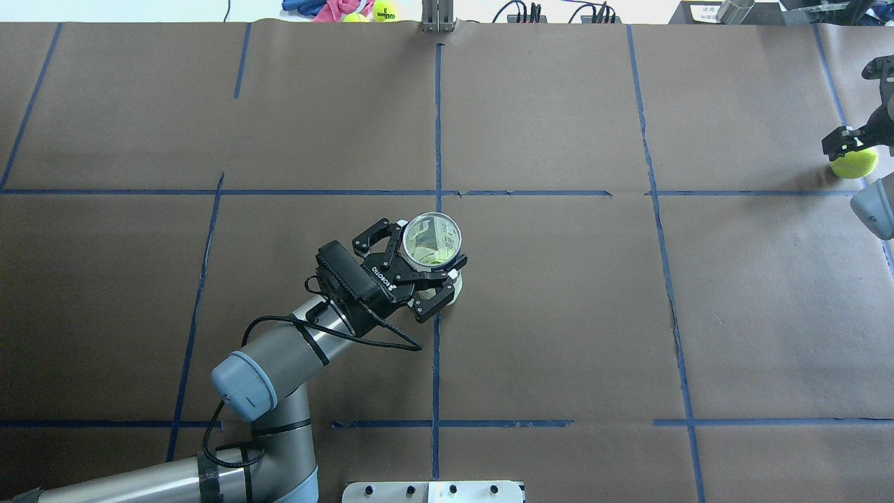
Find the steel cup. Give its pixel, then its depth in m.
(730, 12), 1.078 m
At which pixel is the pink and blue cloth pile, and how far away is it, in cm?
(321, 10), 116.2 cm
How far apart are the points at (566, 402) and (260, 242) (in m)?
0.58
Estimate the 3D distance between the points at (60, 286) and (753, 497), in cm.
115.4
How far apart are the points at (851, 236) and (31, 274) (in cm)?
143.0
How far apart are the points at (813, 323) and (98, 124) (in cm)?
134.0
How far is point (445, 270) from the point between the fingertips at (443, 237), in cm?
5.8
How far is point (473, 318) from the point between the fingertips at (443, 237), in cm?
20.8
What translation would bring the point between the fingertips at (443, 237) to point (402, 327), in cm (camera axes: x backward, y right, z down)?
-14.9, -7.0, 14.7
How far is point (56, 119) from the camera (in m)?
0.94
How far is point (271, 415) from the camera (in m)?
0.61
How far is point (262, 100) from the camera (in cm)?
96.8
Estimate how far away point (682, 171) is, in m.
0.92
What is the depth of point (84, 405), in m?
0.76
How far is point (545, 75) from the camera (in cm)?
99.2
